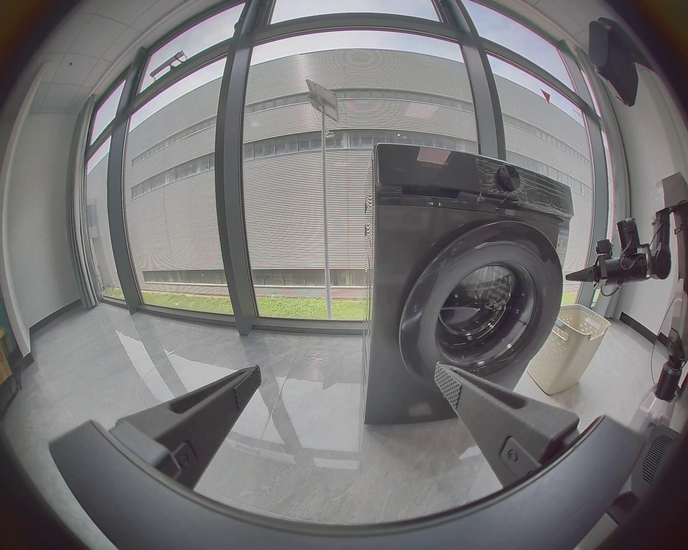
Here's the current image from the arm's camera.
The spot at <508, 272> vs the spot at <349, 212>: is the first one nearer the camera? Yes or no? yes
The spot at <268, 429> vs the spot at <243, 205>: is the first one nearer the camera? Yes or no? yes
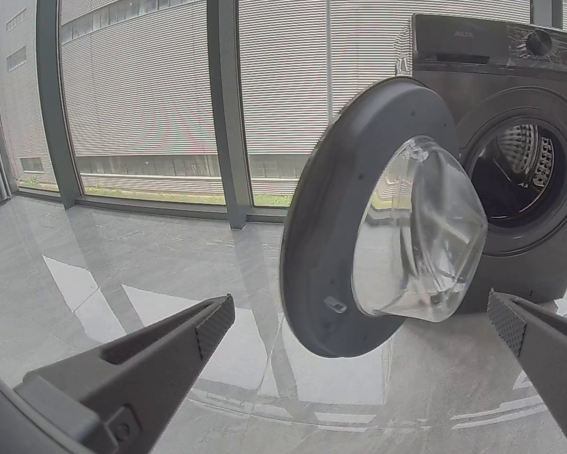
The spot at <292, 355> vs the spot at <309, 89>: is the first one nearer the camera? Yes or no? yes
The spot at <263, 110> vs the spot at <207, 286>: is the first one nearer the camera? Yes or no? no
